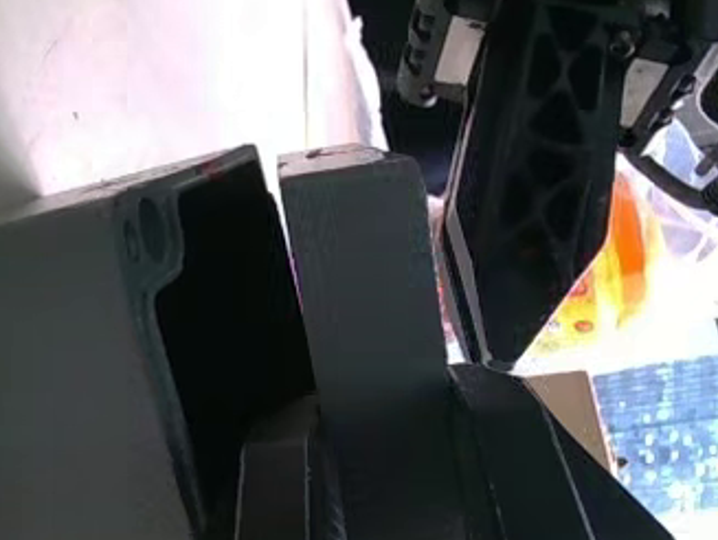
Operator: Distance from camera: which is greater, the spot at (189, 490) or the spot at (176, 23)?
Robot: the spot at (176, 23)
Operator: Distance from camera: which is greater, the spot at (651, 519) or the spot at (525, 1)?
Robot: the spot at (525, 1)
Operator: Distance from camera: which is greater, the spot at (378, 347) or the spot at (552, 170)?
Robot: the spot at (552, 170)
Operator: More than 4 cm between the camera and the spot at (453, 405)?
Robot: yes
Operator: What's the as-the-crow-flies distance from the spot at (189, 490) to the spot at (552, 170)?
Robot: ~9.2 cm
